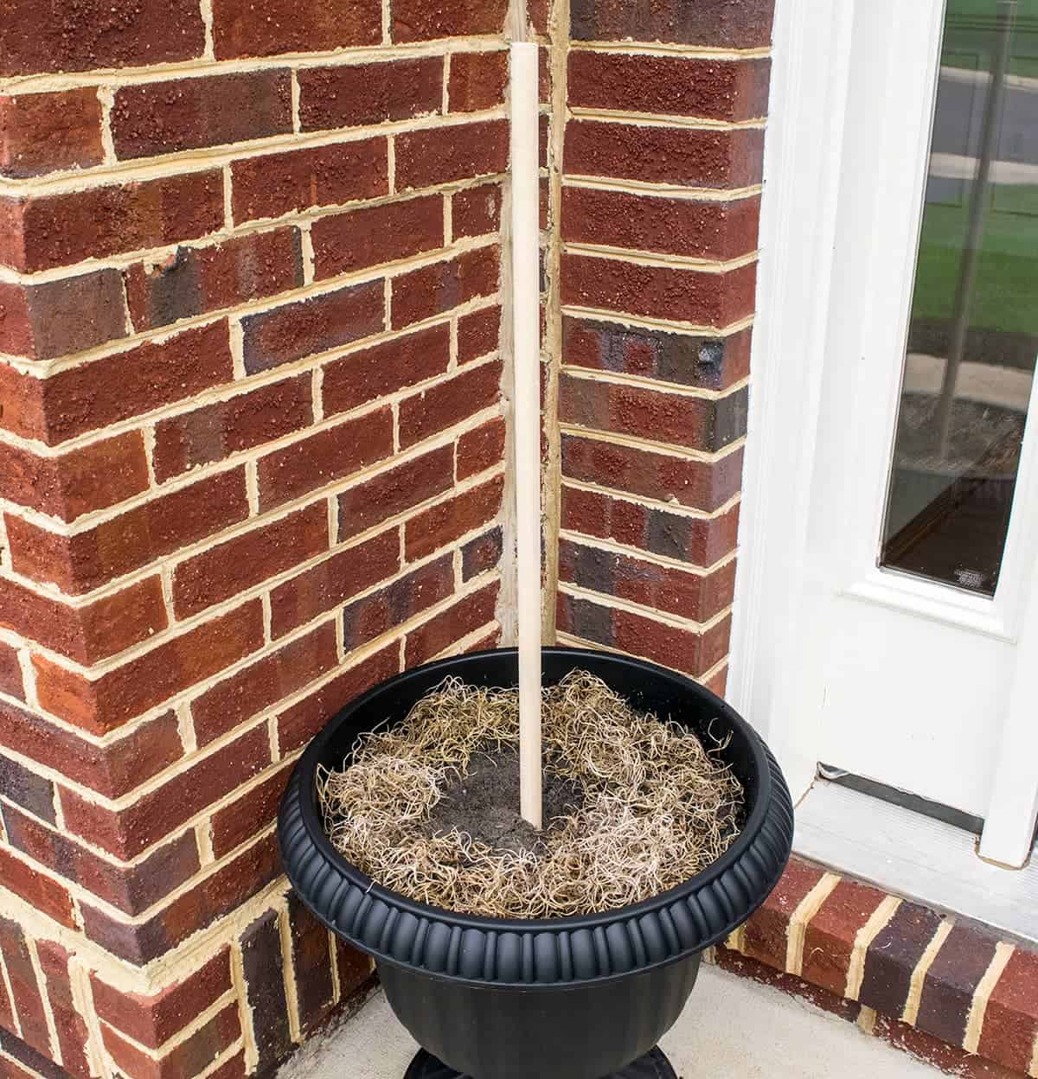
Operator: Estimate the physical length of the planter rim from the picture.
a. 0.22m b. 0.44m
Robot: b. 0.44m
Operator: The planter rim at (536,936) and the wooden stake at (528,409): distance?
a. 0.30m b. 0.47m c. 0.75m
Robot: b. 0.47m
